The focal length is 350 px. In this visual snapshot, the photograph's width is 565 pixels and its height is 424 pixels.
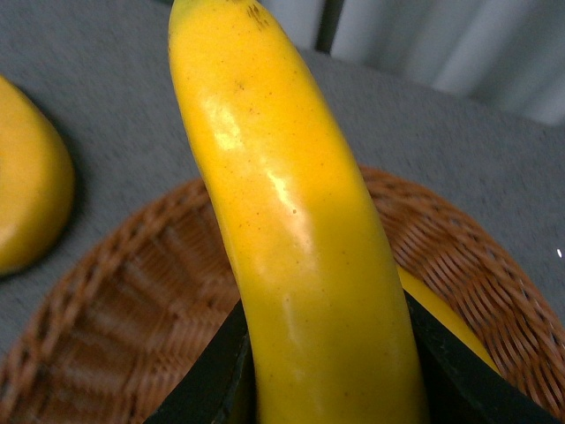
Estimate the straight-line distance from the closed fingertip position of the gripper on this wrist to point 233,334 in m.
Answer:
0.030

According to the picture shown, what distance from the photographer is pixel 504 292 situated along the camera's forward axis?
0.199 m

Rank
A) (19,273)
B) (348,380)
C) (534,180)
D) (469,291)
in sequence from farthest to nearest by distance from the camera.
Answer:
(534,180) → (19,273) → (469,291) → (348,380)

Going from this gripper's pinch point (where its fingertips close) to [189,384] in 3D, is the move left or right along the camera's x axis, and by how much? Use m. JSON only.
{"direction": "left", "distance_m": 0.025}

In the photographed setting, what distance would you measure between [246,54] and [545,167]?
0.388m

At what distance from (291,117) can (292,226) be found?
2.4cm

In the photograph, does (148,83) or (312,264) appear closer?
(312,264)

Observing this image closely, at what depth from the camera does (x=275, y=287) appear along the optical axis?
0.067 meters

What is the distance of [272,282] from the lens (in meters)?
0.068

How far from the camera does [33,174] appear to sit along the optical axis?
237 mm

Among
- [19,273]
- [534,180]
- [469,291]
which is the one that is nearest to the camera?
[469,291]

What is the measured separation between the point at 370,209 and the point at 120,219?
0.777ft

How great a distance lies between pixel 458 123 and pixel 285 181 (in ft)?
1.216

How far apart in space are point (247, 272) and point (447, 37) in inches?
14.70

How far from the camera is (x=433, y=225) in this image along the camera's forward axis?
21.2 centimetres

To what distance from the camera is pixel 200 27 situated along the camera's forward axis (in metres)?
0.083

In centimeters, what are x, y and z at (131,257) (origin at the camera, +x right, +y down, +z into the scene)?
(-8.4, 2.3, 19.3)

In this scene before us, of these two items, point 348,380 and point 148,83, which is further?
point 148,83

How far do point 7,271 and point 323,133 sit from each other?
24.9 cm

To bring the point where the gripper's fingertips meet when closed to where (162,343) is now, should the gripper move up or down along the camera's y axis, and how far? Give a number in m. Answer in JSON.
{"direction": "down", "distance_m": 0.050}

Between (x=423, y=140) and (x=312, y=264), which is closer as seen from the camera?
(x=312, y=264)

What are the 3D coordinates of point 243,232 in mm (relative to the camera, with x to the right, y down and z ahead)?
(-8, 3, 72)

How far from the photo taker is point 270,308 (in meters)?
0.067

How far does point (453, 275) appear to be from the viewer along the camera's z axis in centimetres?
21.6

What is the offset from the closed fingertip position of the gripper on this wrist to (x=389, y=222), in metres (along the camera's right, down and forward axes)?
(0.059, -0.019, 0.119)

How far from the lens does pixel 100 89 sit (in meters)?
0.339

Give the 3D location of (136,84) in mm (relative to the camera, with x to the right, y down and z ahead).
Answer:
(-146, -132, 349)
